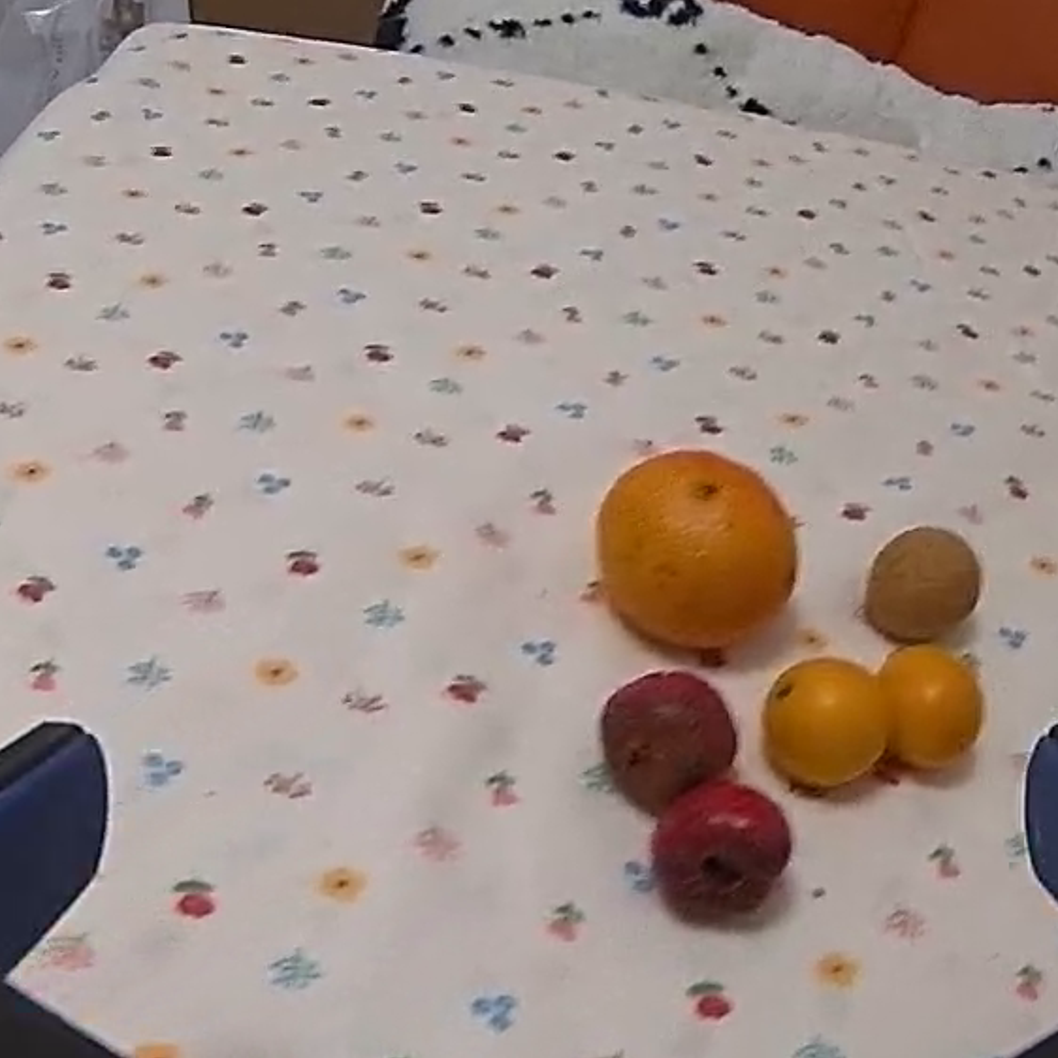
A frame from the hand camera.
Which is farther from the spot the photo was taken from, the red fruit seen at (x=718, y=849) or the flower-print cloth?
The flower-print cloth
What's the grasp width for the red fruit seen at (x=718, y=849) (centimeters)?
About 2.4 cm
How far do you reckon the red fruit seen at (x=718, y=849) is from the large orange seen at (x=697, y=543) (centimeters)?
About 7.0 cm
